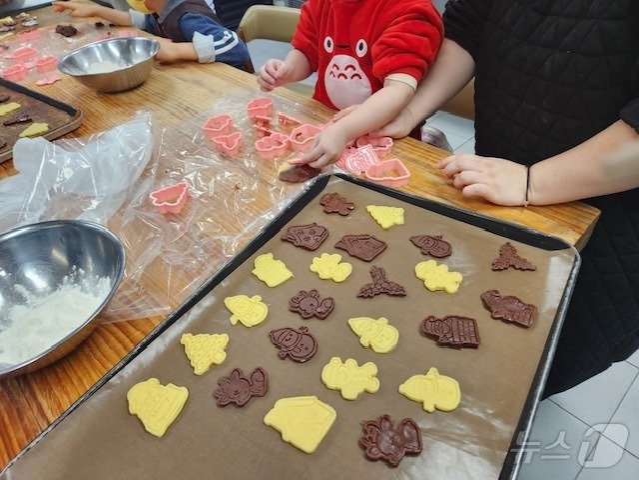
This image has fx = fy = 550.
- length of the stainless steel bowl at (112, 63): 199 mm
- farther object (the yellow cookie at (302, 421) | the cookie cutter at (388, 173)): The cookie cutter
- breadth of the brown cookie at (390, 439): 55 mm
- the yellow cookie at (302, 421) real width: 63 mm
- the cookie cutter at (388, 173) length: 65 mm
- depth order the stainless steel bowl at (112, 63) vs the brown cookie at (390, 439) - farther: The stainless steel bowl
